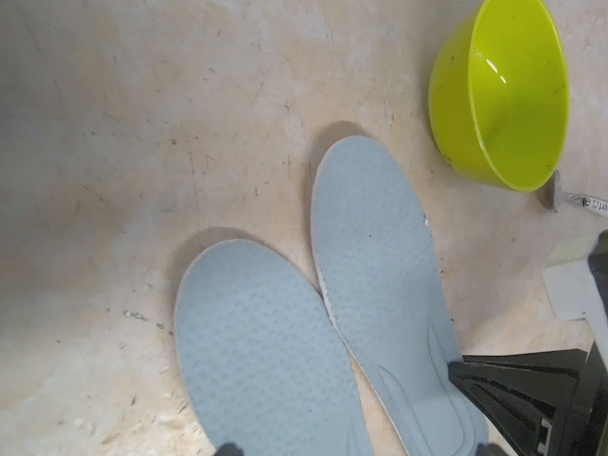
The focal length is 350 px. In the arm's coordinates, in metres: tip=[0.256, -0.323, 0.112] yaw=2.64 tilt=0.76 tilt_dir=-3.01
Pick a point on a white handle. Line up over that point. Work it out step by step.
White handle: at (594, 205)
Where the gripper would land: (228, 356)
Offset right in the picture: about 0.400 m
Offset up in the picture: about 0.082 m
Picture right, in the arm's axes = (cos(yaw), sin(yaw)) = (cos(2.64), sin(2.64)) = (-0.877, 0.481)
Picture up, in the arm's axes = (-sin(yaw), cos(yaw)) = (-0.481, -0.877)
Move = offset right * picture right + offset up * picture up = 0.400 * (-0.877, 0.481) + 0.082 * (-0.481, -0.877) = (-0.390, 0.120) m
New position = tip + move = (0.256, -0.323) + (-0.390, 0.120) = (-0.134, -0.203) m
Distance to move = sqrt((-0.390)^2 + 0.120^2) = 0.408 m
Already lined up (within 0.02 m)? 0.408 >= 0.02, so no
